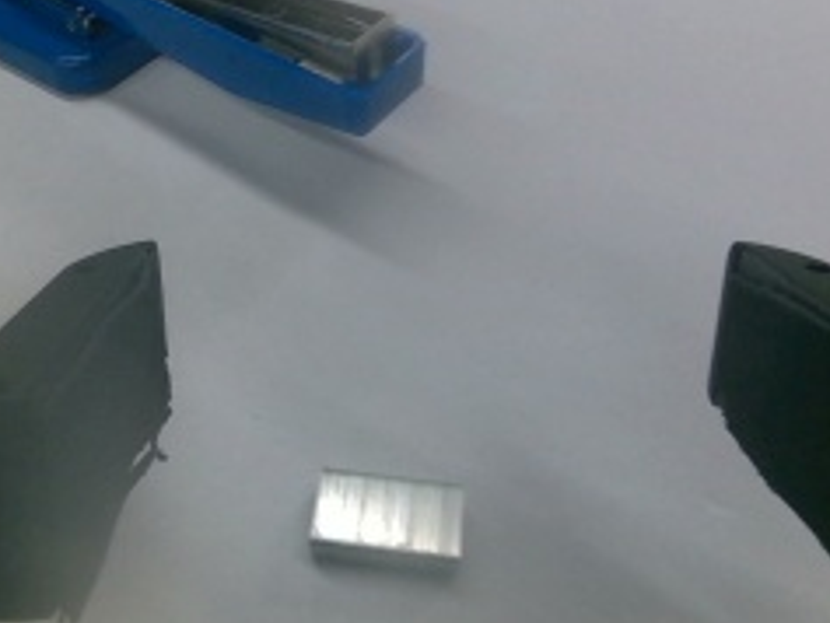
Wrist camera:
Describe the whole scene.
Two dark gripper fingers reach in from the left and right over a plain, pale surface. A small, shiny silver block sits between them near the bottom. At the top left is part of an open blue object with metal inside, which looks like a stapler.

Estimate the camera's range to the staple block at column 390, row 519. [centimetres]
Looks like 12.3 centimeters.

The staple block at column 390, row 519 — how wide is it in reality in centimetres?
I'd estimate 1.3 centimeters.

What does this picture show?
It shows a small silver block and part of a blue stapler-like object on a pale surface, with a dark gripper finger on each side.

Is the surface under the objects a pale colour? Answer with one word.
Yes

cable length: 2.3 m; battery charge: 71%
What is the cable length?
2.3 m

